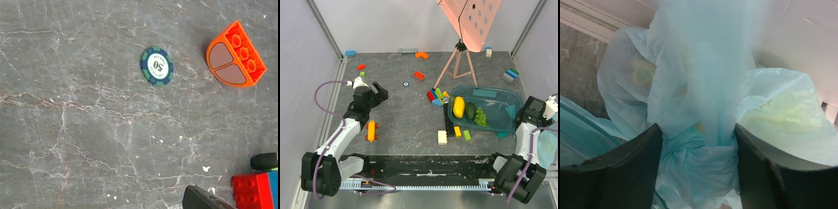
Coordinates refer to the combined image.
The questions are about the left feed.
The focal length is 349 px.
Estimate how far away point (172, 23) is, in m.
0.37
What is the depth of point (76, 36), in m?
0.31
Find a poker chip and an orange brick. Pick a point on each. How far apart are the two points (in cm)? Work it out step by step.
Poker chip: pixel (157, 65), depth: about 34.8 cm
Orange brick: pixel (235, 54), depth: about 35.3 cm
Offset across the image: about 8.3 cm
Depth offset = 35.3 - 34.8 = 0.5 cm
Total distance = sqrt(offset across the image^2 + depth offset^2) = sqrt(8.3^2 + 0.5^2) = 8.3 cm
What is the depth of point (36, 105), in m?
0.29
